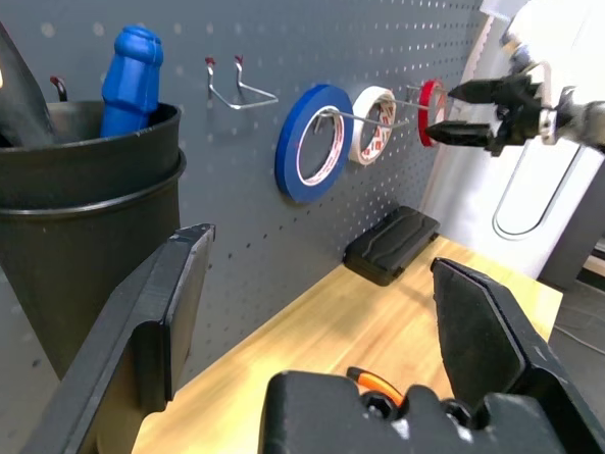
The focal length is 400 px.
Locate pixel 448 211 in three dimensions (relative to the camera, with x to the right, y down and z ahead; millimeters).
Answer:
(361, -37, 1002)

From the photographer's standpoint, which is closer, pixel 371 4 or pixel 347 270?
pixel 371 4

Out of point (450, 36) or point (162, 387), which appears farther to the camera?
point (450, 36)

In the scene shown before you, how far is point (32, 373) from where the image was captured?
237mm

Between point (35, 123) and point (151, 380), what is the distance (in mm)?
125

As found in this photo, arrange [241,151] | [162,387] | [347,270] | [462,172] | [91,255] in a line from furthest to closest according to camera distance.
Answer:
[462,172] > [347,270] > [241,151] > [91,255] > [162,387]

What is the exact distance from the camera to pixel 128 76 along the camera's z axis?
0.533 ft

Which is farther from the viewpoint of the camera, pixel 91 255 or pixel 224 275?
pixel 224 275

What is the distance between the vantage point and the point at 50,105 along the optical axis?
0.17 m

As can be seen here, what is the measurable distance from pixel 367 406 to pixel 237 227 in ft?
0.97

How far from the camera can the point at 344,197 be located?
1.685 feet

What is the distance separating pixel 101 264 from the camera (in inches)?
5.53

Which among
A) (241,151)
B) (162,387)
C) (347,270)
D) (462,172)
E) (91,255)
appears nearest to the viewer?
(162,387)

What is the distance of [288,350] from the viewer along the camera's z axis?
46.7cm

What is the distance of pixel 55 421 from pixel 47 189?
8.5 centimetres

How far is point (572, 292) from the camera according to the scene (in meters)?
1.46

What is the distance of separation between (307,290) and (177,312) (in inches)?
18.61

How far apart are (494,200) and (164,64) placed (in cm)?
88.2

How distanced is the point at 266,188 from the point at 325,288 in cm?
23.5

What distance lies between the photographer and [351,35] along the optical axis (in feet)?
1.30

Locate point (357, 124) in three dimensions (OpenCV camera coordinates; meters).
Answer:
(0.059, -0.110, 0.440)

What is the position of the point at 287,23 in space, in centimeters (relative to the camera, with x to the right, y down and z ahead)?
(-1.2, -16.0, 32.1)

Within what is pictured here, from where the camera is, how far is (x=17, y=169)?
117 millimetres
